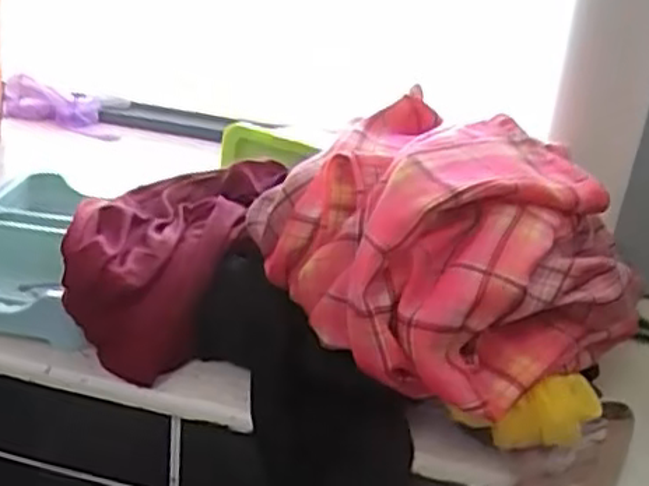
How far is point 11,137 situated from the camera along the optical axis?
100.7 cm

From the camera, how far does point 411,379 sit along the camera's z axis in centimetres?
44.8

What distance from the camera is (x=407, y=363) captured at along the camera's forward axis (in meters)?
0.441

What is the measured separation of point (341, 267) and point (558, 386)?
146mm

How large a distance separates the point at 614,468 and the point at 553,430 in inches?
2.22

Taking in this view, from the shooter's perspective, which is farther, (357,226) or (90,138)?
(90,138)

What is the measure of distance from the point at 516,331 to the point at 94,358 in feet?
0.920

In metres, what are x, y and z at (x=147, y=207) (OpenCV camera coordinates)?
(-0.129, -0.026, 0.582)

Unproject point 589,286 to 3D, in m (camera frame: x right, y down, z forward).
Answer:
(0.157, 0.026, 0.481)

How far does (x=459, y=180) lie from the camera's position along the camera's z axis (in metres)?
0.448

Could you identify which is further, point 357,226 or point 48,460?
point 48,460

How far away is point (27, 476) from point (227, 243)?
0.743 ft

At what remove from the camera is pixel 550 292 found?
1.552 ft

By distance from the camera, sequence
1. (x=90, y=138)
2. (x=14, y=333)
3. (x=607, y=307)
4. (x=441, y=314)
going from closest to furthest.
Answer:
(x=441, y=314)
(x=607, y=307)
(x=14, y=333)
(x=90, y=138)

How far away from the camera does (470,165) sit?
1.533 ft

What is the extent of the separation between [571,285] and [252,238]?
0.202 meters

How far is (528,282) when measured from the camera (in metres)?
0.455

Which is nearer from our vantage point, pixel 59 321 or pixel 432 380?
pixel 432 380

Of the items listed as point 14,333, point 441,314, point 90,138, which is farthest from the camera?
point 90,138

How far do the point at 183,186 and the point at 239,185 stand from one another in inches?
1.67

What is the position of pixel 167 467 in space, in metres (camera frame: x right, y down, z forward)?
(-0.107, 0.153, 0.547)

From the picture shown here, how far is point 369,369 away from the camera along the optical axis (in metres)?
0.452

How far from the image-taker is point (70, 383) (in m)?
0.533
